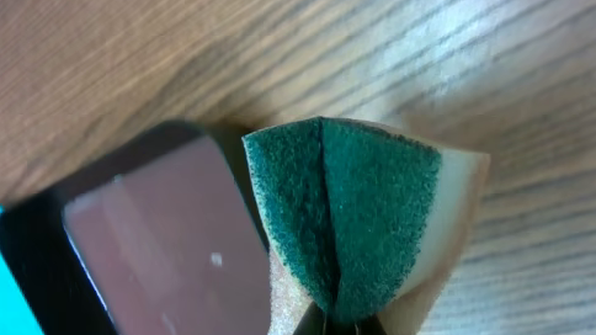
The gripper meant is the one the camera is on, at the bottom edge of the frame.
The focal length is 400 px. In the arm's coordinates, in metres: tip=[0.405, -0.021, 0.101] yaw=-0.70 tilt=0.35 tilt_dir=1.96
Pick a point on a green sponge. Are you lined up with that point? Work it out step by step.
Green sponge: pixel (346, 184)
Spot straight below the gripper: (408, 194)
Gap right in the image ≈ 0.001 m
Gap up in the image ≈ 0.034 m
Image right, in the arm's axes = (cos(yaw), sin(yaw)) = (cos(-0.70), sin(-0.70)) = (0.765, -0.644)
Image up, in the arm's axes = (-sin(yaw), cos(yaw)) = (0.644, 0.765)
Move = gap right * image right + gap up * image up = 0.001 * (0.765, -0.644) + 0.034 * (0.644, 0.765) = (0.023, 0.025) m
Target = tip + move = (0.405, -0.021) + (0.023, 0.025) = (0.428, 0.004) m
Distance to move = sqrt(0.023^2 + 0.025^2) = 0.034 m
Lined up (within 0.02 m)? 0.034 >= 0.02, so no
